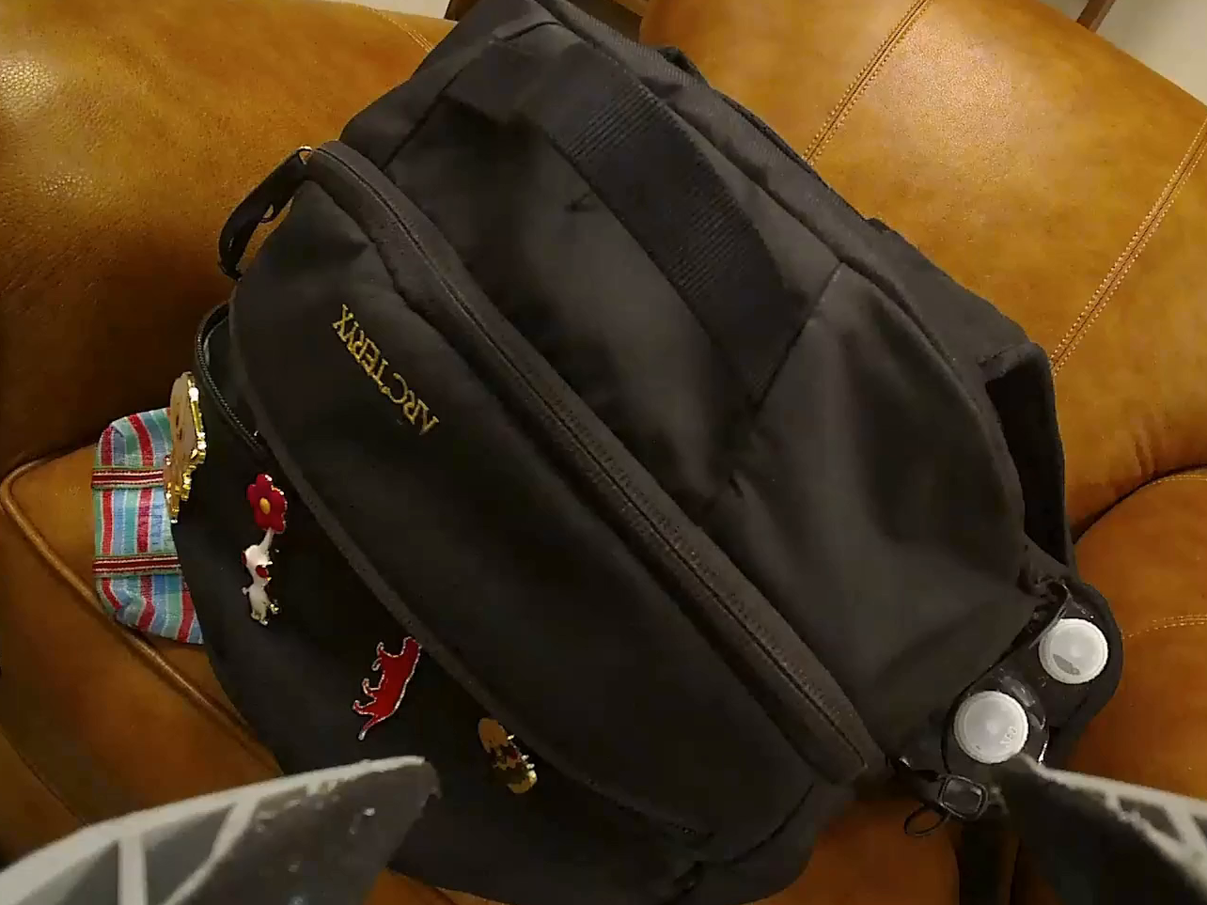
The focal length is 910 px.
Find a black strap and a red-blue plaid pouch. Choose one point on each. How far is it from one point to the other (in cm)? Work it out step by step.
Black strap: at (979, 859), depth ≈ 50.6 cm
Red-blue plaid pouch: at (143, 586), depth ≈ 37.5 cm
Gap across the image ≈ 42.9 cm
Depth gap = 50.6 - 37.5 = 13.1 cm
Straight-line distance = √(gap across the image² + depth gap²) = √(42.9² + 13.1²) = 44.9 cm
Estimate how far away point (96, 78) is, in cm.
39.2
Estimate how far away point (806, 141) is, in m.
0.812
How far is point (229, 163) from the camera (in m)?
0.450
